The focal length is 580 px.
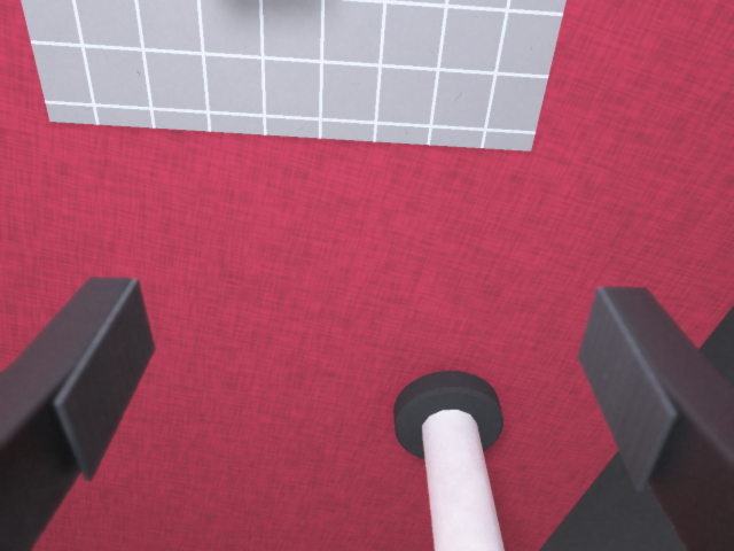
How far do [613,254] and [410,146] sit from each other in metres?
0.167

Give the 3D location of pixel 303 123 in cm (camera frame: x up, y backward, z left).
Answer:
(9.3, -35.3, 3.9)

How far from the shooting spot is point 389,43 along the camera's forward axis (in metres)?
0.328

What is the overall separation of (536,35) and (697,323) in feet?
0.858

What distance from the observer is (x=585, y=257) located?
41.0cm

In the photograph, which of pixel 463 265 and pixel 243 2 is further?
pixel 463 265

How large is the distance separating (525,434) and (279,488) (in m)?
0.235

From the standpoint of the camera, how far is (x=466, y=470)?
0.412 meters

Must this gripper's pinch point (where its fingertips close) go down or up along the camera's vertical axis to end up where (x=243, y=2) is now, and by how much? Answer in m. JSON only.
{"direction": "up", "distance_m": 0.157}

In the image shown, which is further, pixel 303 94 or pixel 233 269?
pixel 233 269

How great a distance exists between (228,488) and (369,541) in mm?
160

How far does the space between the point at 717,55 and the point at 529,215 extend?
13.9cm

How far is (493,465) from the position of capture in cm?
53.3

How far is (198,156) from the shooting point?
0.366 metres

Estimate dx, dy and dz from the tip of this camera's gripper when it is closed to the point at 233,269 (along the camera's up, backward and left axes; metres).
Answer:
(0.012, -0.309, 0.095)

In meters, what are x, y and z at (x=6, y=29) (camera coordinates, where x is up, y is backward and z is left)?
(0.138, -0.324, 0.202)

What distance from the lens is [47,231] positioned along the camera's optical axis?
0.395m

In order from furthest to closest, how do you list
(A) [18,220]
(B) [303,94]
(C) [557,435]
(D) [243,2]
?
(C) [557,435] → (A) [18,220] → (B) [303,94] → (D) [243,2]

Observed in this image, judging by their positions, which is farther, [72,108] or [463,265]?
[463,265]

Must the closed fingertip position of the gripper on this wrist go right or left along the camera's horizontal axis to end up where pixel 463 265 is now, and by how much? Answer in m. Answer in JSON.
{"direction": "right", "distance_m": 0.069}

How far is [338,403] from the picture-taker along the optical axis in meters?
0.488

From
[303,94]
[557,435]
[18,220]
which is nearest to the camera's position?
[303,94]

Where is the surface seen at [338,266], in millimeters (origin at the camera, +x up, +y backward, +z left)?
(6, -412, 20)

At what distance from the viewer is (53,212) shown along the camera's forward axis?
0.387 meters

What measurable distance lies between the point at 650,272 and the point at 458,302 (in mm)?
139

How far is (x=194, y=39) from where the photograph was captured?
326mm

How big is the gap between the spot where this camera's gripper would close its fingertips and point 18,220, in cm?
37.3
